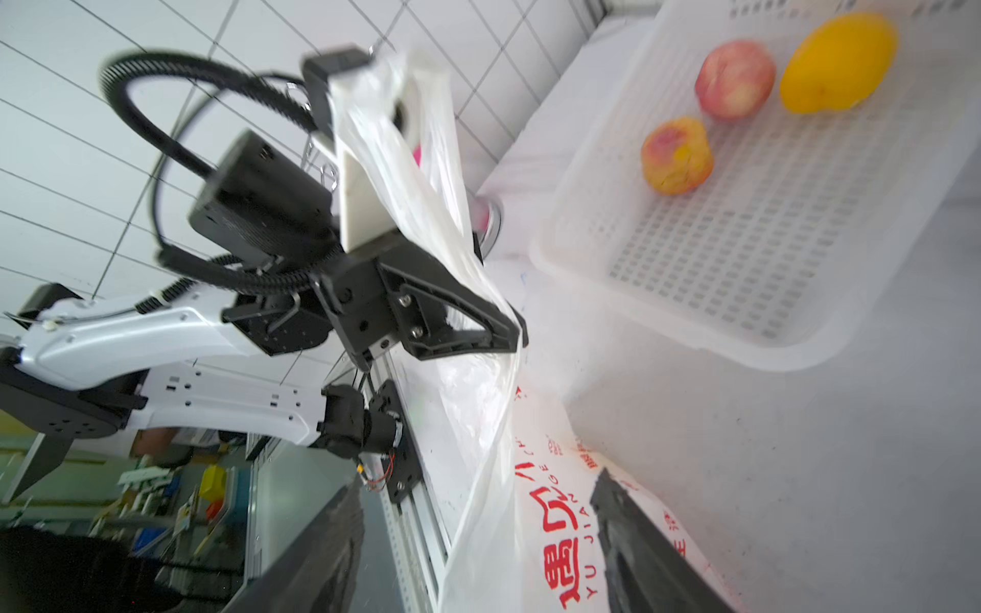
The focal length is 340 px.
Relative to the camera, the yellow fruit located at column 835, row 62 sits at a depth of 29.3 cm.
Right now, the white basket located at column 743, row 297 is 34.7 cm from the gripper tips.
The planar move that aligns the end effector with the yellow fruit located at column 835, row 62 is 30.4 cm right and 13.1 cm up.
